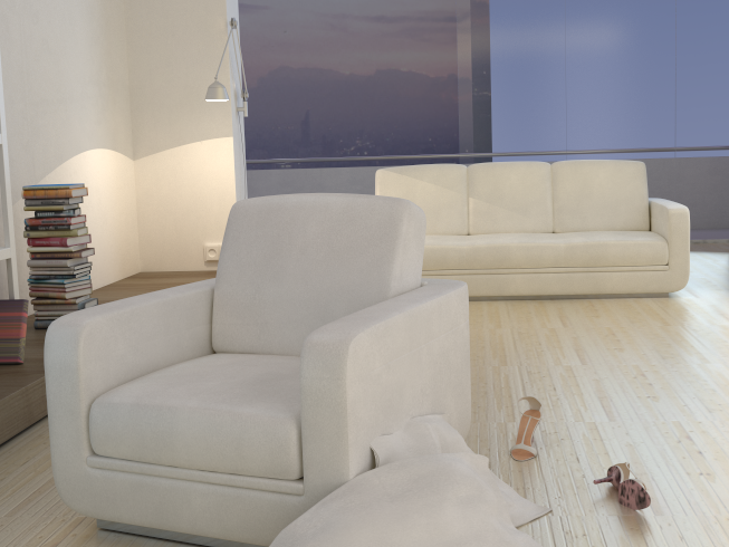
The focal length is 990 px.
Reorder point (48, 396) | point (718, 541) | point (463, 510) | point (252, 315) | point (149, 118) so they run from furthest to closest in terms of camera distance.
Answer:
point (149, 118) → point (252, 315) → point (48, 396) → point (718, 541) → point (463, 510)

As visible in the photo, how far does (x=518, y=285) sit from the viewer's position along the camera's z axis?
20.3 ft

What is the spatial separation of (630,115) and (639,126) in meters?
0.13

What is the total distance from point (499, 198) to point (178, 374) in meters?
4.28

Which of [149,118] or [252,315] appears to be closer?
[252,315]

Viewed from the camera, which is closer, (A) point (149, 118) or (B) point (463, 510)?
(B) point (463, 510)

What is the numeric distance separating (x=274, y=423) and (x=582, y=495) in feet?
3.18

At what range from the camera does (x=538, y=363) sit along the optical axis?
4.46m

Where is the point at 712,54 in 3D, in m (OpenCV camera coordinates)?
(3.17, -2.00, 8.89)

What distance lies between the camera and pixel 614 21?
8.95 meters

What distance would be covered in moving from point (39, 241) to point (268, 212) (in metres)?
2.17

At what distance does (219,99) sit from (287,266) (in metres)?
3.54

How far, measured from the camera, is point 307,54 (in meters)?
14.4

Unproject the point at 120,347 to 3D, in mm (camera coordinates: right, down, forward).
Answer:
(-670, 204, 2748)

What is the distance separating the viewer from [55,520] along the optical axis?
277cm

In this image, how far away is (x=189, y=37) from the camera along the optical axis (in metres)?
6.79

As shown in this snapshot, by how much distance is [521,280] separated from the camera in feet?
20.3

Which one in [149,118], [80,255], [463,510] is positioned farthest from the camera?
[149,118]

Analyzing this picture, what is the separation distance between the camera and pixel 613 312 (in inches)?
224

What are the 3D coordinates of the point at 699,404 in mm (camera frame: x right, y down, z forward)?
(1255, 491, 3671)

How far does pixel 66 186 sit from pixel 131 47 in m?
2.38

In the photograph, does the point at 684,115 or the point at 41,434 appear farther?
the point at 684,115

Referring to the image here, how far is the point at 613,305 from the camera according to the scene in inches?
233
